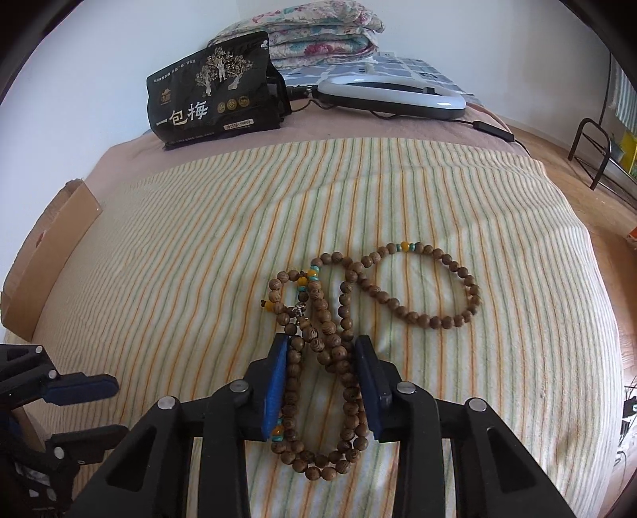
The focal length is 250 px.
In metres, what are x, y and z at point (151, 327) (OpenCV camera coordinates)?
(-0.117, 0.035, 0.138)

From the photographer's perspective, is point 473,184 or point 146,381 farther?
point 473,184

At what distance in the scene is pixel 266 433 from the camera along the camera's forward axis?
0.211ft

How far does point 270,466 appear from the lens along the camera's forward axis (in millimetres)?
90

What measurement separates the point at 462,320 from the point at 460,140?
0.239 metres

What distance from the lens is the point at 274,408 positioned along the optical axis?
0.255 feet

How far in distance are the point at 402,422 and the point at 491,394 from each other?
0.224ft

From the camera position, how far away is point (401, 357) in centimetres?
11.2

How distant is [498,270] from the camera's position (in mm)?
128

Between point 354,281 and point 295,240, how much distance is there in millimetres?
50

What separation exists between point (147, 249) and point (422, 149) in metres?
0.283

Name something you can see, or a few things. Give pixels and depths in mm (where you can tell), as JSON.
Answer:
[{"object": "long brown wooden bead necklace", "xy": [433, 314]}, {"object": "black snack bag", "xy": [215, 92], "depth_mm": 251}, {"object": "white ring light", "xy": [393, 95]}, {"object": "cardboard box", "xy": [52, 247]}]

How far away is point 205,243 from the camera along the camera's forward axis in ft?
0.560

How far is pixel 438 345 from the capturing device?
11.2 centimetres

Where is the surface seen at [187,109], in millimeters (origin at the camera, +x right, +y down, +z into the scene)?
(-204, -256, 270)

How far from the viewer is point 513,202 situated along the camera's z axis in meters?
0.156

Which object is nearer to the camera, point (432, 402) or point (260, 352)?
point (432, 402)

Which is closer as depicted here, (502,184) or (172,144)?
(502,184)
